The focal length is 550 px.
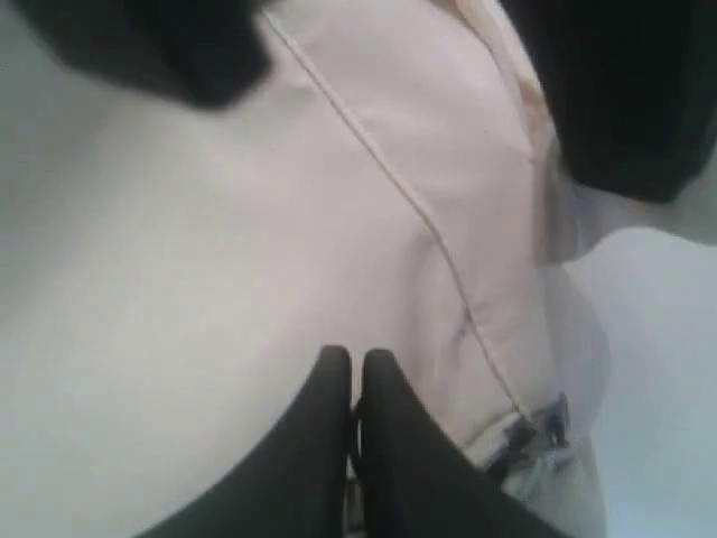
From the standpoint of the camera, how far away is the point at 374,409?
0.092 meters

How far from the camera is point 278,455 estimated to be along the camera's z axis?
0.076m

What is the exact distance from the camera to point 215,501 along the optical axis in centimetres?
6.4

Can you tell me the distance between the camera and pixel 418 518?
62 millimetres

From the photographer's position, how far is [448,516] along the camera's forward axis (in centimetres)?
6.3

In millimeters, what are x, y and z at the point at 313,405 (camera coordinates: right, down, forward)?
(-7, 26, 91)

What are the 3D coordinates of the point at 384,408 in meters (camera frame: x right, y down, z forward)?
(0.005, 0.027, 0.091)

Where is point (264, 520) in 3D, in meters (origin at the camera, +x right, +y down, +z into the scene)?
(-0.010, 0.030, 0.060)

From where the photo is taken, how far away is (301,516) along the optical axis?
6.2 cm

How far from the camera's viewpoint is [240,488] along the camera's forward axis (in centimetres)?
6.8

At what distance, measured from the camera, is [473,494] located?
0.069 metres

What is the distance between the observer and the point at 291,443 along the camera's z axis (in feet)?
0.261
